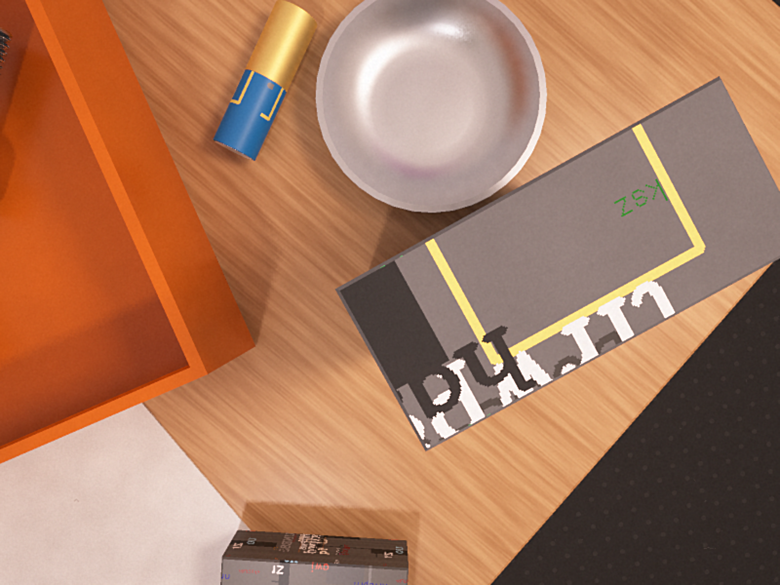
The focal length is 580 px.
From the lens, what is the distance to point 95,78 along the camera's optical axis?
223 millimetres

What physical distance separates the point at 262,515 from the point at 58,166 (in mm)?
197

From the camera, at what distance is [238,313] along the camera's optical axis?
278 mm

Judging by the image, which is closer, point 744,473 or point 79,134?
point 79,134

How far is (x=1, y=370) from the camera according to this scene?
11.05 inches

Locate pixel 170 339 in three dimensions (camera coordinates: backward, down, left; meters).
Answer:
(-0.280, 0.023, 0.107)

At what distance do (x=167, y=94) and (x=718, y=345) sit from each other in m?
1.102

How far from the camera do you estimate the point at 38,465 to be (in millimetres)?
286

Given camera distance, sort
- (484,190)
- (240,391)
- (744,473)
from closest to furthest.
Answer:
(484,190) → (240,391) → (744,473)

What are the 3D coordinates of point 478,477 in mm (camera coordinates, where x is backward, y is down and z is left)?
(-287, 92, -44)

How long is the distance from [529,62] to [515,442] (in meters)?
0.180

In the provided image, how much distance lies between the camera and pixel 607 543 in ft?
3.611

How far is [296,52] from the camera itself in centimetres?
26.3

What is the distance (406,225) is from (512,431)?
11.5cm

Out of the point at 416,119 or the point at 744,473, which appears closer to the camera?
the point at 416,119

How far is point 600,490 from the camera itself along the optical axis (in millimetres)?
1096

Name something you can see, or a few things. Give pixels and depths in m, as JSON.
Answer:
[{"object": "bowl", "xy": [431, 100], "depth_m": 0.276}, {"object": "box", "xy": [569, 264], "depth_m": 0.121}]

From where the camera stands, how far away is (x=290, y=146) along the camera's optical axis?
28.0cm
